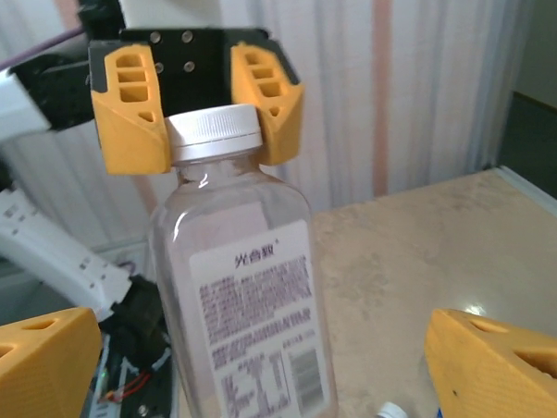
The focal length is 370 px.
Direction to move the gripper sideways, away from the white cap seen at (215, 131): right.
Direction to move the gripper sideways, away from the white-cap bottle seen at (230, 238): right.
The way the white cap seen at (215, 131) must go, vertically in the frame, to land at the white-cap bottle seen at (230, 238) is down.
